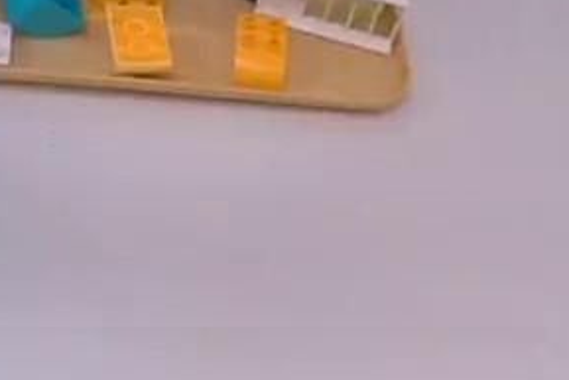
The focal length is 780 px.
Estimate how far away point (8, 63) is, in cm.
43.3
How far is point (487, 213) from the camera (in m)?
0.494
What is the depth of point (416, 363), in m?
0.423
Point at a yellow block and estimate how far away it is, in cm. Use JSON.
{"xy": [260, 56], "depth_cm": 47.8}
